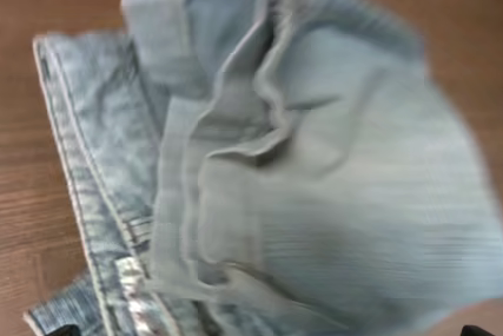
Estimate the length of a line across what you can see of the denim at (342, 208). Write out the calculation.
Real span ≈ 25.1 cm
Endpoints: (73, 208), (498, 208)
Apparent span = 498 - 73 = 425 px
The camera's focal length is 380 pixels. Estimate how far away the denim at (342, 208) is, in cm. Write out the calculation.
Depth = focal length * real span / apparent span = 380 * 25.1 / 425 = 22.4 cm
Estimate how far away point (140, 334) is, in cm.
18.3
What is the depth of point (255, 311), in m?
0.202
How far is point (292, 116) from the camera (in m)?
0.213
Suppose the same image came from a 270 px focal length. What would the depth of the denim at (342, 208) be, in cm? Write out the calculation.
Depth = focal length * real span / apparent span = 270 * 25.1 / 425 = 15.9 cm
